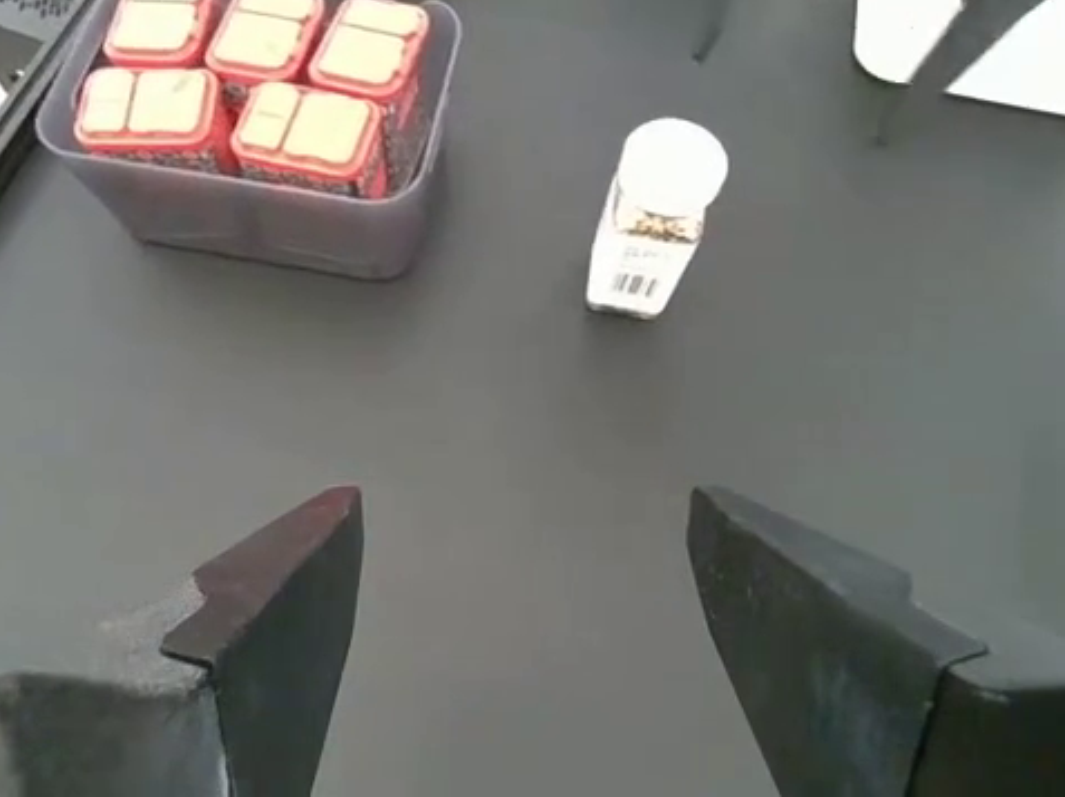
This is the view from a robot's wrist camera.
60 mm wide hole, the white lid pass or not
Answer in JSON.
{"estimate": true}

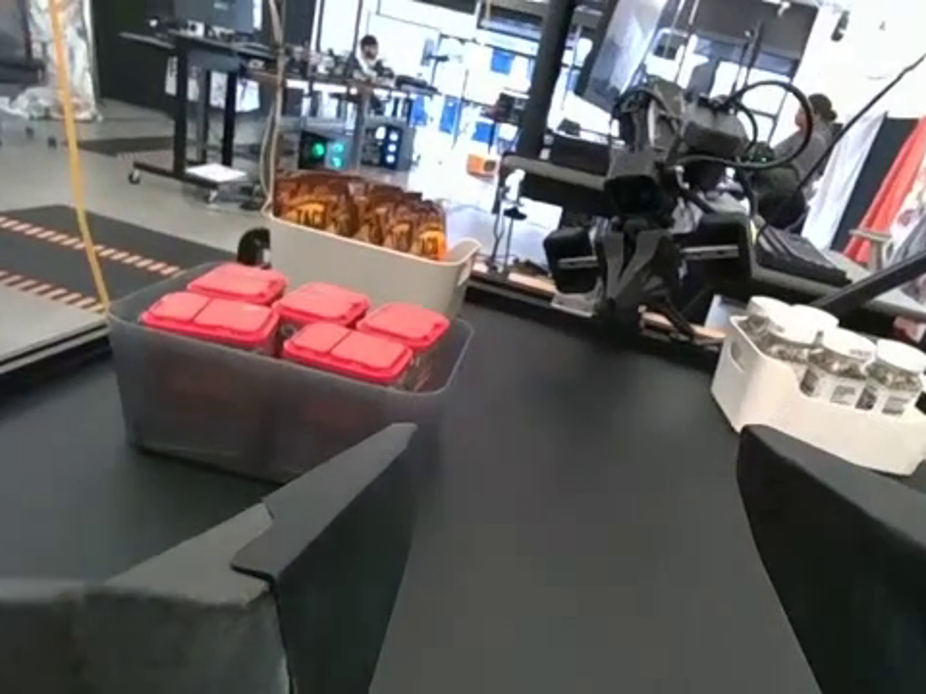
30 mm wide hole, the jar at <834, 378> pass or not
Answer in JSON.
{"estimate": false}

